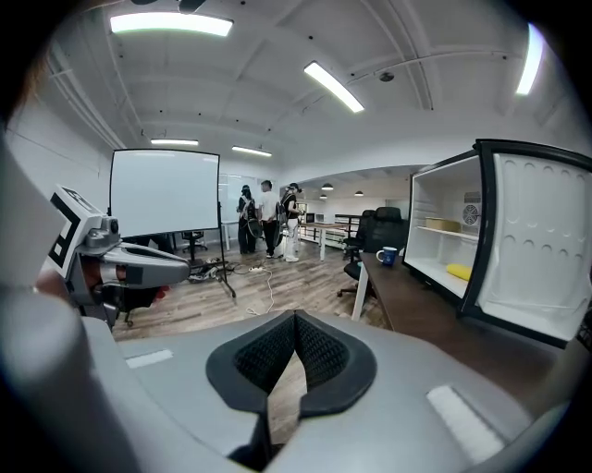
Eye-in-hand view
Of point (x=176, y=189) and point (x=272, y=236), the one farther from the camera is point (x=272, y=236).
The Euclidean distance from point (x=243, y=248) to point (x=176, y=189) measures two hundred thirty-one centimetres.
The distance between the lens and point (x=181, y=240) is three hundred fifty-three centimetres.
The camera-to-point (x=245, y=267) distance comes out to two hundred fifty-four centimetres.
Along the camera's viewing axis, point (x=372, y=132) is two hundred fifty-seven centimetres out.
